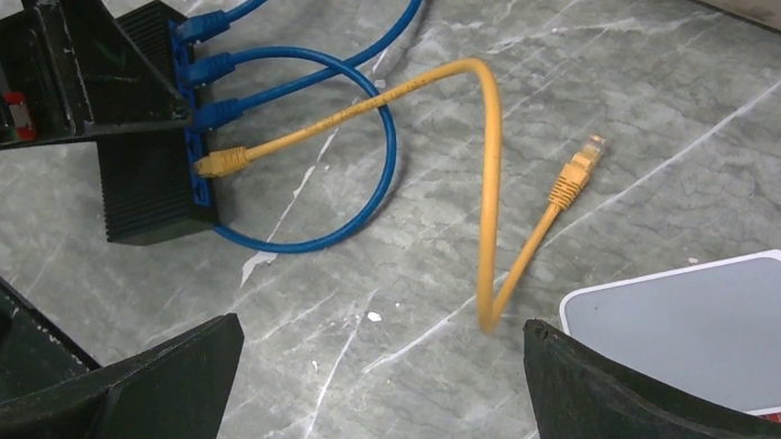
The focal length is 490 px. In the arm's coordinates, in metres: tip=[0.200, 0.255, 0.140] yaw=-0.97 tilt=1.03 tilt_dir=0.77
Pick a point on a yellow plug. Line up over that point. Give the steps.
Yellow plug: at (575, 175)
Spot straight below the gripper: (449, 332)
Error right in the picture ≈ 0.070 m
Error up in the picture ≈ 0.082 m
Picture right, in the arm's axes = (cos(yaw), sin(yaw)) = (cos(-0.97), sin(-0.97)) = (0.565, -0.825)
Picture up, in the arm's axes = (-sin(yaw), cos(yaw)) = (0.825, 0.565)
Move = error right · picture right + error up · picture up = 0.070 · (0.565, -0.825) + 0.082 · (0.825, 0.565) = (0.107, -0.011) m
New position = tip + move = (0.200, 0.255) + (0.107, -0.011) = (0.307, 0.244) m
Length of the move = √(0.107² + (-0.011)²) = 0.108 m
Lined up to begin with (within 0.02 m)? 0.108 ≥ 0.02, so no
